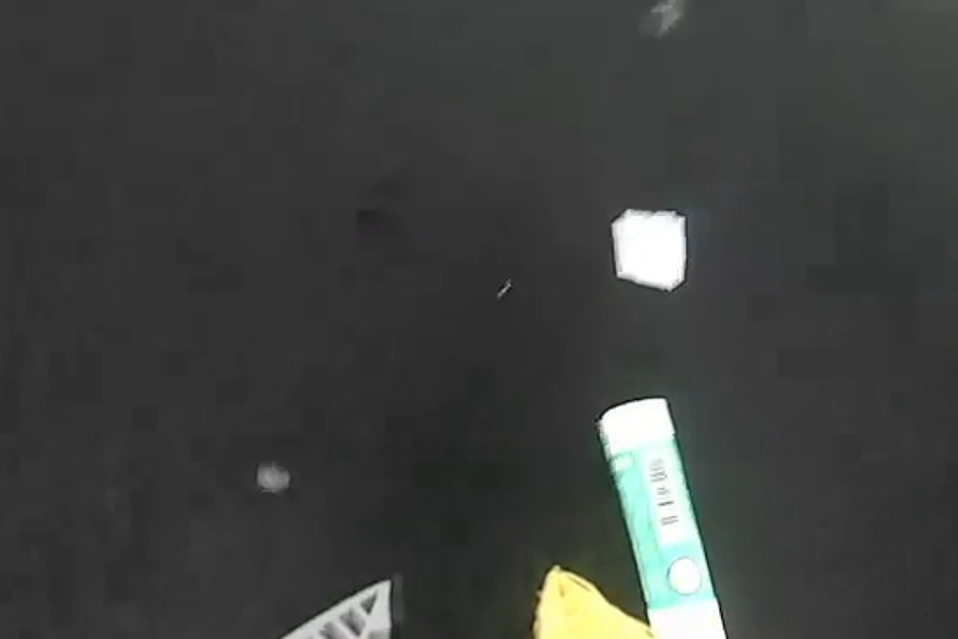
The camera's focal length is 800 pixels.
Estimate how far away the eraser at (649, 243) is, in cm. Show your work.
Physical size ≈ 2.8 cm
Edges: (649, 211), (649, 287)
Apparent size = 287 - 211 = 76 px
Depth = focal length · physical size / apparent size = 800 · 2.8 / 76 = 29.5 cm
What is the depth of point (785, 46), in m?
0.314
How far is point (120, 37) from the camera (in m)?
0.245
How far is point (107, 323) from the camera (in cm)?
22.7
